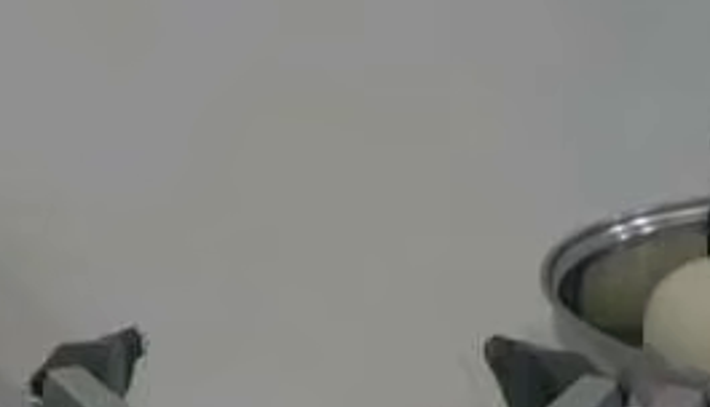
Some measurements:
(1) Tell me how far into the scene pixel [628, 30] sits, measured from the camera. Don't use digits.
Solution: sixty-eight centimetres
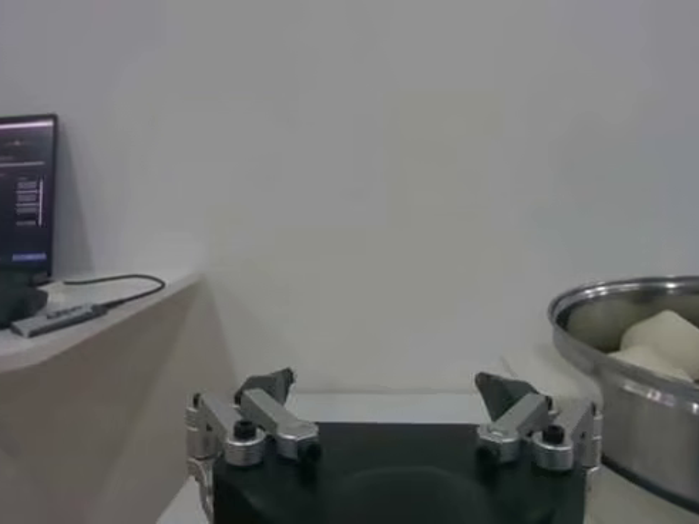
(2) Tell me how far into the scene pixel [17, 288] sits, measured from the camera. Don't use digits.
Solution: fifty-three centimetres
